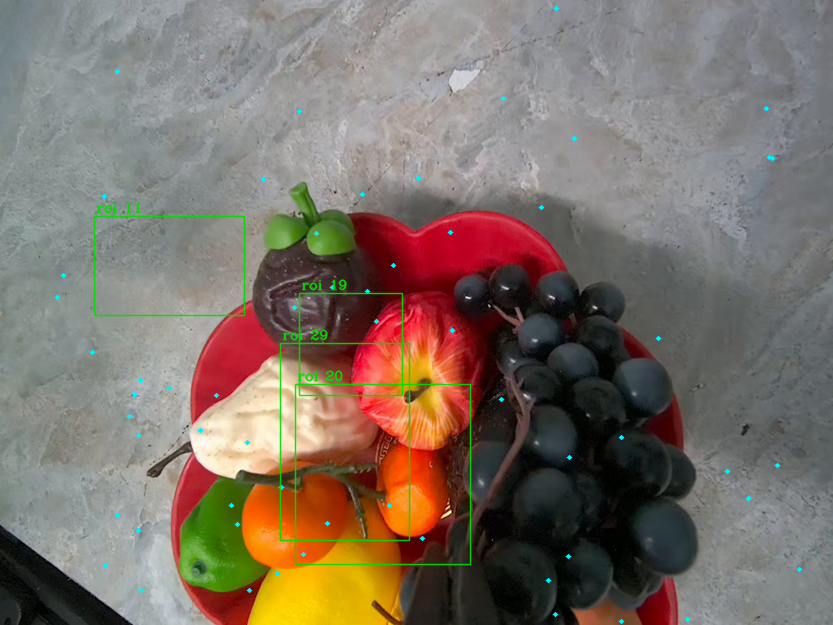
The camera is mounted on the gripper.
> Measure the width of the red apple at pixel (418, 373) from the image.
About 58 mm.
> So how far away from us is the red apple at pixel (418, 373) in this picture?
173 mm.
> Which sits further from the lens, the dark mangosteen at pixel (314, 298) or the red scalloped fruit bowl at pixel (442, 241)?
Probably the red scalloped fruit bowl.
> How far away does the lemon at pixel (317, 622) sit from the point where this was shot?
Estimated at 177 mm.
